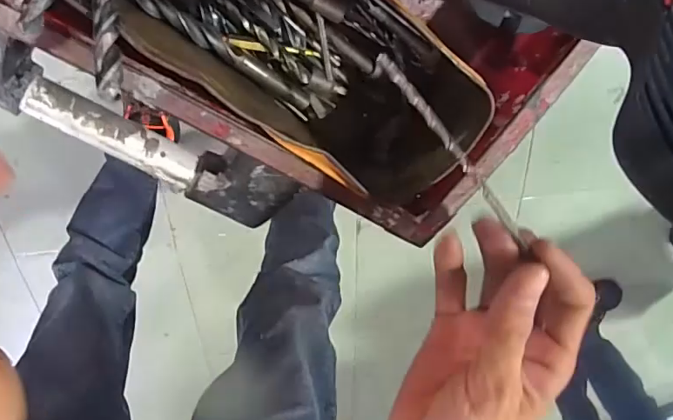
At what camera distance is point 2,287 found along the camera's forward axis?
1081 mm

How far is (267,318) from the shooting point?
60.8 cm

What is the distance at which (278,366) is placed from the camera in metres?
0.558

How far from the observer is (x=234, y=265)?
1174 mm

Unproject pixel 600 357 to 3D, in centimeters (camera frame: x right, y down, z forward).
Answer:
(75.0, 41.0, 133.3)

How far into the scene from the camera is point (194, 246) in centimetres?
114.8

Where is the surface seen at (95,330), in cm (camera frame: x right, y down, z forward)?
(-26.4, 13.6, 54.0)

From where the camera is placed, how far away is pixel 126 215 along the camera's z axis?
0.710m

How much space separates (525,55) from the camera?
292mm

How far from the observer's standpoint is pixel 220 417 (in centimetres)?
50.6

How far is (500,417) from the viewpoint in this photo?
0.714 ft

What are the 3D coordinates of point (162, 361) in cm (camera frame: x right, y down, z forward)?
(-42.0, 37.6, 123.0)
